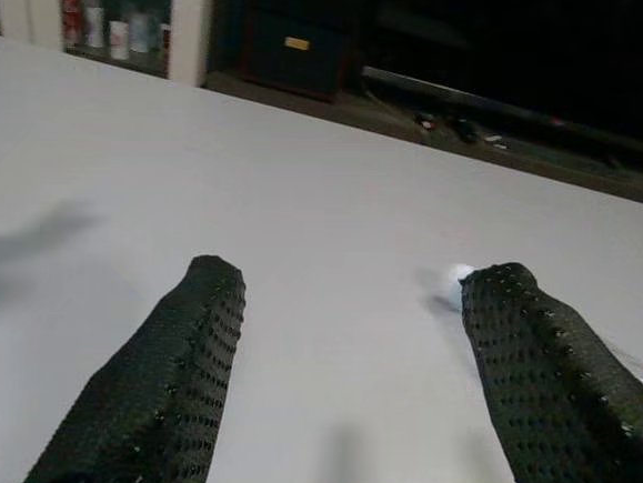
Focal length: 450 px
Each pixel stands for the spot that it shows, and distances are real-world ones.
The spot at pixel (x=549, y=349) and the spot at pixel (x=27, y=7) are 119.4 centimeters apart.
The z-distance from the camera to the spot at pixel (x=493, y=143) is 108.2 centimeters.
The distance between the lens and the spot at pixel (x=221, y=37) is 101.7 centimeters.
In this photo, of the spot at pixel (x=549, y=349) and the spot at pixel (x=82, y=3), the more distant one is the spot at pixel (x=82, y=3).
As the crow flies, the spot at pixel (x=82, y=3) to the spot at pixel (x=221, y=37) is 29.2 centimeters.
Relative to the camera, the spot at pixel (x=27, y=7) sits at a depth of 93.8 centimeters.
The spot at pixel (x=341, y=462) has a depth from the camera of 21.2 centimeters.
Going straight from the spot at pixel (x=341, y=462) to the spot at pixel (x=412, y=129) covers 90.6 centimeters.
